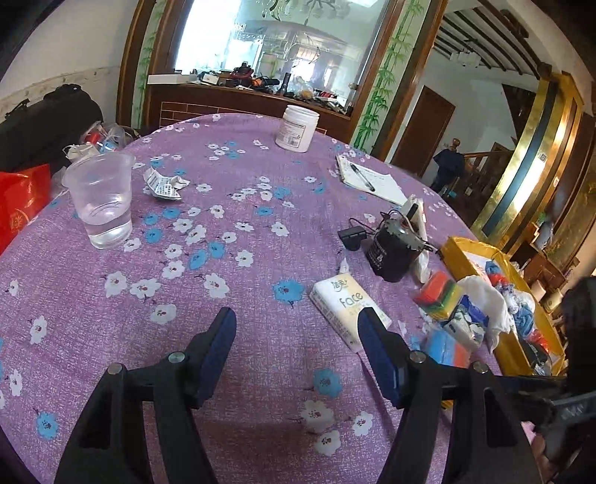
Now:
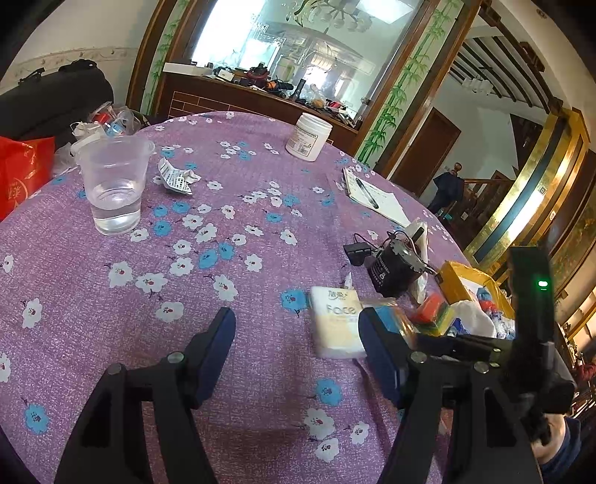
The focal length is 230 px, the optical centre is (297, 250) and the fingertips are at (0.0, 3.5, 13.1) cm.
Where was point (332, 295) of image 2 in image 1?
[336, 286]
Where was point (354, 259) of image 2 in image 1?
[348, 244]
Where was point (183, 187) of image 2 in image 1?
[172, 194]
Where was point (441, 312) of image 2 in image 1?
[448, 290]
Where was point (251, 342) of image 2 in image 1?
[244, 337]
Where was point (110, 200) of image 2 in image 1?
[102, 215]
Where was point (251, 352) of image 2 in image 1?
[244, 347]
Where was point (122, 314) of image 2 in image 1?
[118, 320]
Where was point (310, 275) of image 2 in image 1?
[304, 264]
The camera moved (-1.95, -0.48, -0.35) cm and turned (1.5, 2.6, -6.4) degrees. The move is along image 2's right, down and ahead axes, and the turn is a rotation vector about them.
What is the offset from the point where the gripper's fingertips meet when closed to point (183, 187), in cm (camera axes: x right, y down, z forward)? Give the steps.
Match in image 1: (172, 194)
Lens distortion: too large to triangulate
Depth by eye ≈ 23.8 cm
Right of the camera ≈ -13.3 cm
Down from the camera ≈ -7.4 cm
From the fingertips = (right, down, depth) - fingertips = (-13.3, -7.4, 23.8) - (0.0, 3.5, 13.1) = (-13.3, -10.9, 10.7) cm
Between the fingers? no
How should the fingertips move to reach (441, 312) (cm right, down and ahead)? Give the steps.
Match in image 1: (448, 290)
Lens distortion: too large to triangulate
Depth by eye ≈ 25.5 cm
Right of the camera ≈ 19.4 cm
Down from the camera ≈ 8.3 cm
From the fingertips = (right, down, depth) - fingertips = (19.4, 8.3, 25.5) - (0.0, 3.5, 13.1) = (19.4, 4.8, 12.4) cm
Between the fingers? no
